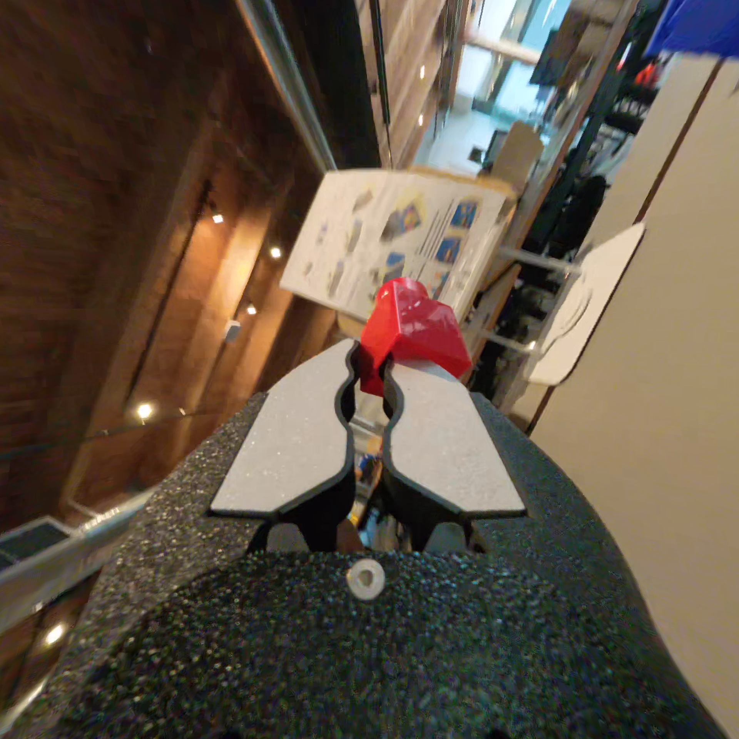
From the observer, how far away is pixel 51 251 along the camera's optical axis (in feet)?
6.815

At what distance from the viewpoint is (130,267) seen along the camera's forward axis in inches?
93.69

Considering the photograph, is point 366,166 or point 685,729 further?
point 366,166

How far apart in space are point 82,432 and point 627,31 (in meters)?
4.399

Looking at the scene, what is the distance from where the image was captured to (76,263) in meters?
2.241

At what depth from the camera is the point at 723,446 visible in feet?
0.613

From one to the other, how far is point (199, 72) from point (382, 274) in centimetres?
285.5

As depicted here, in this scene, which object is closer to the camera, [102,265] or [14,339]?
[14,339]

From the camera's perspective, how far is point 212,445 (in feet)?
0.255

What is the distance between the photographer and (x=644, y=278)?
340mm

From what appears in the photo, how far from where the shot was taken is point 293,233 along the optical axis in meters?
4.362

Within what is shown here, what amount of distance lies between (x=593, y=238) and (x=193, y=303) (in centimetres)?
371.7

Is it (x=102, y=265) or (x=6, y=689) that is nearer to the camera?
(x=102, y=265)

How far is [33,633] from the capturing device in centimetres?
307.1

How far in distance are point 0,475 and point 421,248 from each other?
3.555 m

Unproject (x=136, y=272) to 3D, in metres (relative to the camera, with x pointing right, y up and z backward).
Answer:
(-1.786, 0.745, -2.376)

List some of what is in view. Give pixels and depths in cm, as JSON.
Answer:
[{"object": "block", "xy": [412, 331], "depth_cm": 11.1}]

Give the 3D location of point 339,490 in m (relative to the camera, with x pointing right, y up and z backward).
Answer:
(-0.007, -0.027, -0.069)
